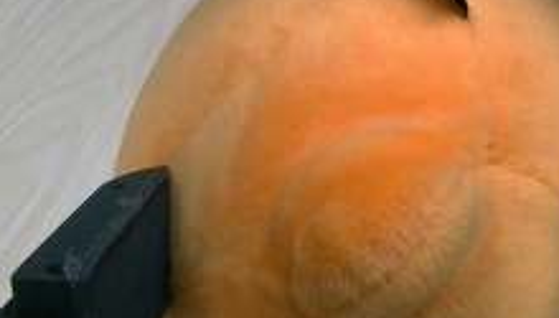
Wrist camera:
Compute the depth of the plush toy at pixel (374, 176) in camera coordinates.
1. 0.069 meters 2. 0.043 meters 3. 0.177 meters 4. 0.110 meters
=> 1.
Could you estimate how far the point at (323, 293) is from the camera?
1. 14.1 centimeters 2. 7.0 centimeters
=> 2.
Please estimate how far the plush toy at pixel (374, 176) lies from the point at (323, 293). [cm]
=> 1.6 centimeters.
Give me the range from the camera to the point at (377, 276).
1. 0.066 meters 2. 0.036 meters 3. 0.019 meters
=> 1.
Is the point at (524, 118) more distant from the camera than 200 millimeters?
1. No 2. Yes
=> 1.
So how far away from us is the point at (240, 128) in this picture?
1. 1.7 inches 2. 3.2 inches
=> 2.
